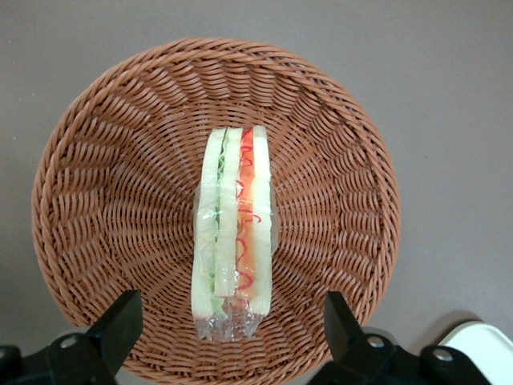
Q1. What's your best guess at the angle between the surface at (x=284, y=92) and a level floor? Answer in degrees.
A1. 65

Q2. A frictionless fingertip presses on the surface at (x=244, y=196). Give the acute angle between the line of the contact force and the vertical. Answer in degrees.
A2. 40

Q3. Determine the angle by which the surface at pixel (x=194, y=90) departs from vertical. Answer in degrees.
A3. 26

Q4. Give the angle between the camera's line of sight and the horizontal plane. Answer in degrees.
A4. 81

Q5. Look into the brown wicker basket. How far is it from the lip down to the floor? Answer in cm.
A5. 5.0

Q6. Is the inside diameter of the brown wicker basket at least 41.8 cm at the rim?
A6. no

